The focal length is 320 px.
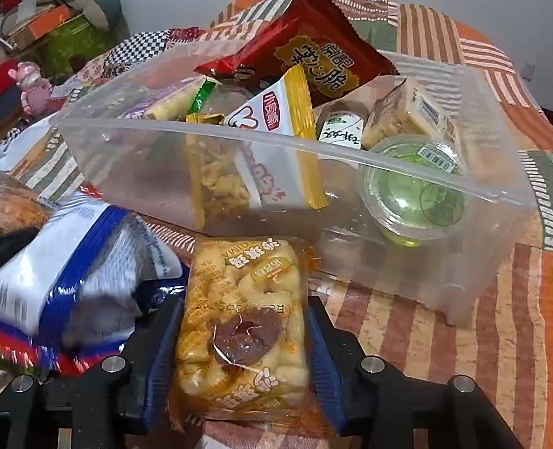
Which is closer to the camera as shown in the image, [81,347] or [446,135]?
[81,347]

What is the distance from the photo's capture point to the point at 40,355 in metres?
0.097

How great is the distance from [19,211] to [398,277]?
0.199 m

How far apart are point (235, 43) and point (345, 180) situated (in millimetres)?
194

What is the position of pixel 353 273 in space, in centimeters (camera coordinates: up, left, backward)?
(-2.3, -3.7, -14.7)

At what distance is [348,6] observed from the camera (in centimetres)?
52.3

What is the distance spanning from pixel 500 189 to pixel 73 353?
173 millimetres

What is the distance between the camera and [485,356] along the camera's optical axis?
114 millimetres

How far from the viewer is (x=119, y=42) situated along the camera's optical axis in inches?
54.19

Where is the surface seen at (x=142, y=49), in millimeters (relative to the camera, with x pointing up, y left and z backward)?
(568, 413, -838)

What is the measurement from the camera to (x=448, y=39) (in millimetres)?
445

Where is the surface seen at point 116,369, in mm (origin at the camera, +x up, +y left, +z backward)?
(-38, 40, -67)

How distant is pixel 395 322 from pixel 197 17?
5.477 feet

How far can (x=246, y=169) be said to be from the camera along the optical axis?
0.125 m

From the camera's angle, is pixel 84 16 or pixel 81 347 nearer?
pixel 81 347

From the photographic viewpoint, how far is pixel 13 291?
92mm

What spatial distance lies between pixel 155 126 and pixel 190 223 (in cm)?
6.5

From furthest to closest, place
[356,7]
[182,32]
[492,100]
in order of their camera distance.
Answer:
[182,32] → [356,7] → [492,100]

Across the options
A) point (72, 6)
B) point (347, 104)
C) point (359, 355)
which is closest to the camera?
point (359, 355)

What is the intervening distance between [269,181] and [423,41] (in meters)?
0.531

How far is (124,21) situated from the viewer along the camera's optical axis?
1338mm

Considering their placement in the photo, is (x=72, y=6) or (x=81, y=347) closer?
(x=81, y=347)

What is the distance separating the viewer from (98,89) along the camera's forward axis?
0.188 meters
